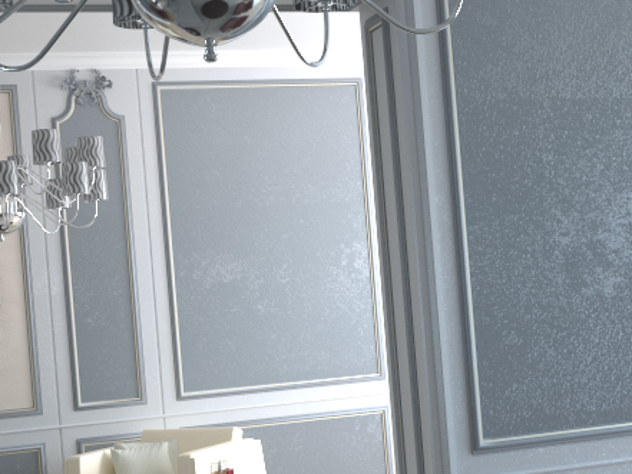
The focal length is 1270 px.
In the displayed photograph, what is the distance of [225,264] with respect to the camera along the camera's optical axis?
7.44 metres

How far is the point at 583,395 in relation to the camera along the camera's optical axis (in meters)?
4.02

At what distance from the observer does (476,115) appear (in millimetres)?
3971

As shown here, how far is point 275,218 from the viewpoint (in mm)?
7554

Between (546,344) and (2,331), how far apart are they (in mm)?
3898

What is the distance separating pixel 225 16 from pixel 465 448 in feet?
7.51

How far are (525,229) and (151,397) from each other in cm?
374

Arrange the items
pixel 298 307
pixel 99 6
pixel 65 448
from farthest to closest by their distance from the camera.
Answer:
pixel 298 307 > pixel 65 448 > pixel 99 6

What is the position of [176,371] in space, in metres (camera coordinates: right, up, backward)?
(-0.80, -0.78, -7.29)

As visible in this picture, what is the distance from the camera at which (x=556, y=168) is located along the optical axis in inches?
159

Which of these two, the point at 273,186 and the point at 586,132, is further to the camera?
the point at 273,186

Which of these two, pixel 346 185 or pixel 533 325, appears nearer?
pixel 533 325

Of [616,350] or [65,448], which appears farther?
[65,448]

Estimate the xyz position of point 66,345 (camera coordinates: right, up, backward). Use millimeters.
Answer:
(-1398, -612, -7111)

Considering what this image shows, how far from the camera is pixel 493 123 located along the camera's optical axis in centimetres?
399

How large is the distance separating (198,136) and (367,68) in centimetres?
341

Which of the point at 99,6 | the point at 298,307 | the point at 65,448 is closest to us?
the point at 99,6

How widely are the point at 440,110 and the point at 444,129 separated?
6 centimetres

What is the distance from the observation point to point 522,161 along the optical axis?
4007 millimetres

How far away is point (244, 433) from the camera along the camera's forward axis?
24.3 feet

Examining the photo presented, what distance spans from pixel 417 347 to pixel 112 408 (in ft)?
11.9

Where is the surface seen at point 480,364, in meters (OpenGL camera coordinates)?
(0.51, -0.40, -3.91)

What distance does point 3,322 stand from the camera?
701 cm
